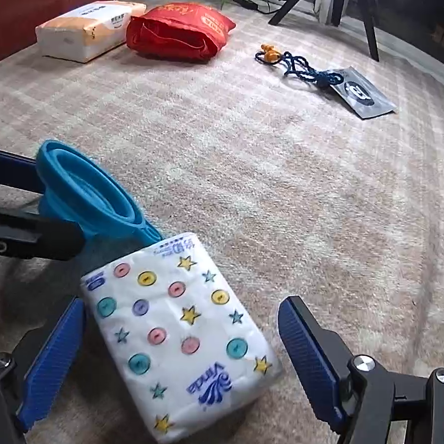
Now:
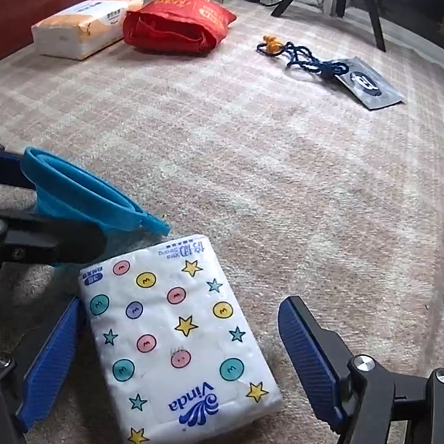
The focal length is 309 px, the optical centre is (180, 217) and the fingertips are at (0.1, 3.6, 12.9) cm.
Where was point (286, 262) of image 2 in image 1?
[285, 260]
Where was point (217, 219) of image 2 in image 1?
[220, 220]
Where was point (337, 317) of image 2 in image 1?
[331, 311]
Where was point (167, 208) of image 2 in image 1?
[173, 209]
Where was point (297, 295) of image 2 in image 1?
[296, 293]
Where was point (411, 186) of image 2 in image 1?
[401, 192]
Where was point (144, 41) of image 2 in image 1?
[147, 46]
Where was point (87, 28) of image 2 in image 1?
[92, 31]
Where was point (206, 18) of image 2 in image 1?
[208, 26]
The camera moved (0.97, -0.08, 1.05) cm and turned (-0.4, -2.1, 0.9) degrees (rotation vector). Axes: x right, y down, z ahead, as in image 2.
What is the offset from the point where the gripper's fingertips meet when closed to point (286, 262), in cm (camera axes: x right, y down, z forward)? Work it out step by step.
Match in image 1: (285, 260)
Lens distortion: small
With the camera's turn undone = (285, 260) rotated by (0.4, 2.1, -0.9) degrees = (298, 257)
Shift in x = 298 - 286 = 12 px
Pixels from centre = 298 - 180 = 118 px
Depth = (focal length * move right - pixels from centre * move ahead) / shift = (309 * 0.97 - 118 * 1.05) / 12 = (299.73 - 123.9) / 12 = 175.83 / 12 = 14.7 cm
Right of the camera: about 5.3 cm
Down from the camera: about 2.3 cm
Offset = (right, down, depth) - fingertips = (5.3, 2.3, 14.7) - (0.1, 3.6, 12.9) = (5.2, -1.3, 1.8) cm
Between the fingers? no
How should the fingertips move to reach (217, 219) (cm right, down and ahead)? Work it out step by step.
Match in image 1: (220, 220)
Lens distortion: small
With the camera's turn undone = (220, 220) rotated by (0.4, 2.1, -0.9) degrees = (232, 217)
Shift in x = 232 - 217 = 15 px
Pixels from centre = 232 - 180 = 52 px
Depth = (focal length * move right - pixels from centre * move ahead) / shift = (309 * 0.97 - 52 * 1.05) / 15 = (299.73 - 54.6) / 15 = 245.13 / 15 = 16.3 cm
Right of the camera = (x - centre x) * depth / focal length = (217 - 180) * 16.3 / 309 = 2.0 cm
Down from the camera = (y - centre y) * depth / focal length = (219 - 217) * 16.3 / 309 = 0.1 cm
Offset = (right, down, depth) - fingertips = (2.0, 0.1, 16.3) - (0.1, 3.6, 12.9) = (1.9, -3.5, 3.4) cm
Between the fingers? no
